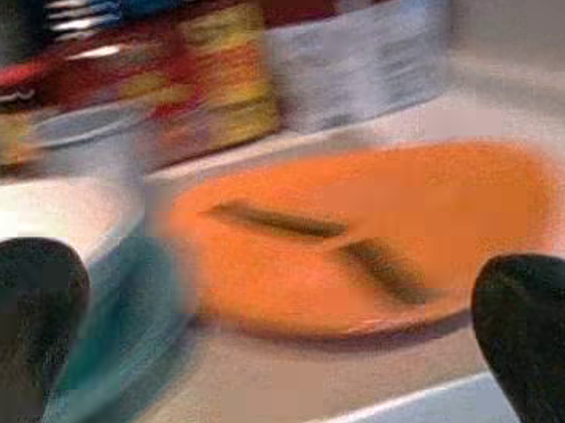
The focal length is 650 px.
Is the spot at (258, 86) or the spot at (23, 371) the nearer one?
The spot at (23, 371) is nearer.

Is the spot at (330, 419) more than 500 mm from where the picture was taken? Write 1 for yes and 0 for no.
0

The spot at (177, 357) is how far from the camera? No need to be exact.
300 mm or so.

Work out whether the spot at (379, 315) or the spot at (201, 223) is the more distant one.
The spot at (201, 223) is deeper.

